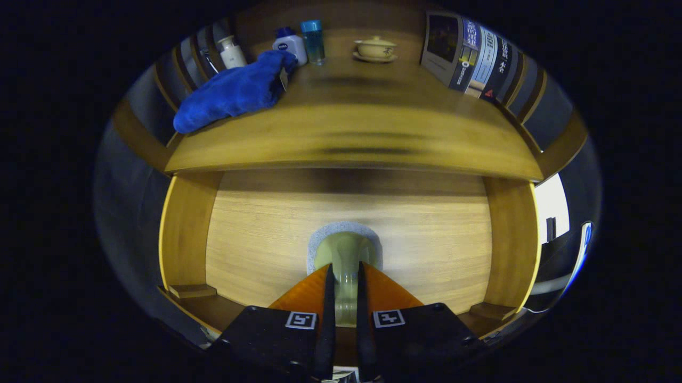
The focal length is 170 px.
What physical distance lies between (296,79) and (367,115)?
17.0 cm

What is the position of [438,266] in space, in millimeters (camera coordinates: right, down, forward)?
(133, 112, 206)

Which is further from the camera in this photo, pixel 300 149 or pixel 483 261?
pixel 483 261

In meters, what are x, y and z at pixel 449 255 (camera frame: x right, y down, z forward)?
(0.152, 0.095, 0.211)

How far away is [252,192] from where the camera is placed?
26.8cm

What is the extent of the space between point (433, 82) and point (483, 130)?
14.0 cm

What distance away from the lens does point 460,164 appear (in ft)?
0.425

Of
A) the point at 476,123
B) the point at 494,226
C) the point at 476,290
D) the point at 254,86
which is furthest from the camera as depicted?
the point at 494,226

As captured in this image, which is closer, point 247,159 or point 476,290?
point 247,159

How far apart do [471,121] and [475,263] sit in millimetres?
238

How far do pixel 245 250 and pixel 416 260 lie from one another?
0.837 ft

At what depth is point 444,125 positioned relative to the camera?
5.86 inches

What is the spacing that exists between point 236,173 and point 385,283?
325mm

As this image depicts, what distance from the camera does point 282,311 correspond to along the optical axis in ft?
0.207

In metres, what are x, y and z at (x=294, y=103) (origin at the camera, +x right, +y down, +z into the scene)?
(-0.062, -0.131, 0.174)

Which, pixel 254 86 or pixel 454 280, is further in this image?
pixel 454 280

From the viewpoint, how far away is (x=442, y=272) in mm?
202

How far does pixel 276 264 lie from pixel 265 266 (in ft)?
0.068

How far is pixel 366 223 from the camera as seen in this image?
9.36 inches

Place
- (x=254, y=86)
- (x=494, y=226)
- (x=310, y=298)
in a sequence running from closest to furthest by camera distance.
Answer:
(x=310, y=298) < (x=254, y=86) < (x=494, y=226)

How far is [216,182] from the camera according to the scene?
0.886ft

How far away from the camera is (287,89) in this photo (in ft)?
0.636

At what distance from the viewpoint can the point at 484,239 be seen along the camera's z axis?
0.700 ft
